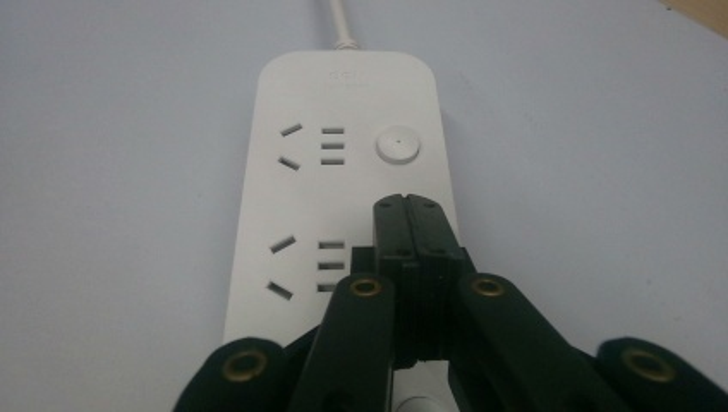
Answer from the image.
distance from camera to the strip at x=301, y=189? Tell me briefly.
Roughly 4.7 inches from the viewpoint.

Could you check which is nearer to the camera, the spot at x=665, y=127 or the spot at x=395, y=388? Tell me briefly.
The spot at x=395, y=388 sits closer.

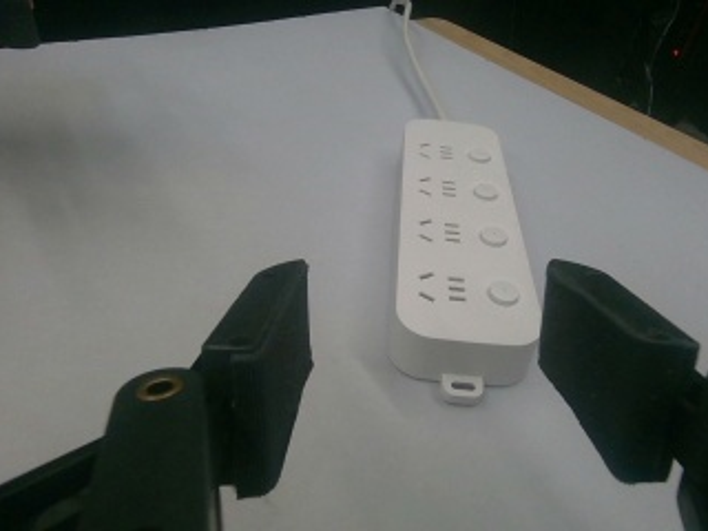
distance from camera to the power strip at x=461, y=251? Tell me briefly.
Roughly 9.6 inches from the viewpoint.

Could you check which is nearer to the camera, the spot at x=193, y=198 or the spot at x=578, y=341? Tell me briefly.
The spot at x=578, y=341 sits closer.

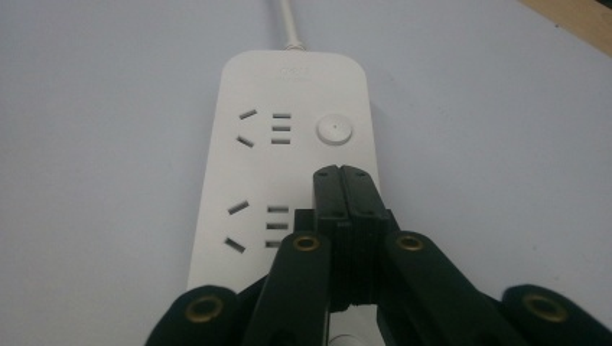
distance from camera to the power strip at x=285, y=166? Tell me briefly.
Roughly 4.8 inches from the viewpoint.

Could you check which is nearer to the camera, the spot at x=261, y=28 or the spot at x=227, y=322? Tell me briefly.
The spot at x=227, y=322 sits closer.

